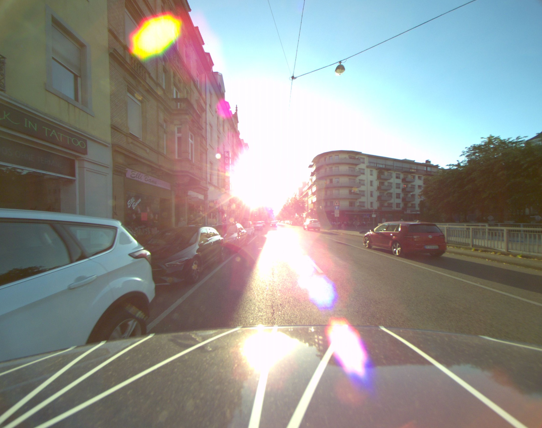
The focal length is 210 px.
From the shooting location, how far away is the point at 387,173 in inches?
2195

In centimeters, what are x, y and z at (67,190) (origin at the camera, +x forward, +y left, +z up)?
(712, 680, 78)

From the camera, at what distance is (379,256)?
8843 millimetres

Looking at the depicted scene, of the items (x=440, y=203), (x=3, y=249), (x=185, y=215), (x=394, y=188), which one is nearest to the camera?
(x=3, y=249)

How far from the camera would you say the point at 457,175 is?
822 inches

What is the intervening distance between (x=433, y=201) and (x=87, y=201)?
2878 cm

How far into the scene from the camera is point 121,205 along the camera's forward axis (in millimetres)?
8832

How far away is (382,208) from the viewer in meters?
52.8

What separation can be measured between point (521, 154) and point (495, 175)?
2.15 m

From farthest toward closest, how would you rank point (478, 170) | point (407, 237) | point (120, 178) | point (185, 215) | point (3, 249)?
1. point (478, 170)
2. point (185, 215)
3. point (120, 178)
4. point (407, 237)
5. point (3, 249)

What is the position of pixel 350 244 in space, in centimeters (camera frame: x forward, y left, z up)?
(1342, -531, -203)

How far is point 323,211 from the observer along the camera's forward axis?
173ft

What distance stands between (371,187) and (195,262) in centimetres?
5625

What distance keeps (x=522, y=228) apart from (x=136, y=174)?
23.6m

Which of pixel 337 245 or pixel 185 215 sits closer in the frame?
pixel 337 245

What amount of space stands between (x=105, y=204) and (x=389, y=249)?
11.6 metres

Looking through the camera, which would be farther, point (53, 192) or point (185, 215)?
point (185, 215)

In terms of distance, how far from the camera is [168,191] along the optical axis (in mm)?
12647

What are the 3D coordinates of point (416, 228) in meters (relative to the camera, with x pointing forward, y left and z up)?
(7.46, -5.38, -0.54)

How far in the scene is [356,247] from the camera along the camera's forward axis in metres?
11.8

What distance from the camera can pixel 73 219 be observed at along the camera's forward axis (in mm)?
7112

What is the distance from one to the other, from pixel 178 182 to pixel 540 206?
25941mm

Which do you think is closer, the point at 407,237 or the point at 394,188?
the point at 407,237
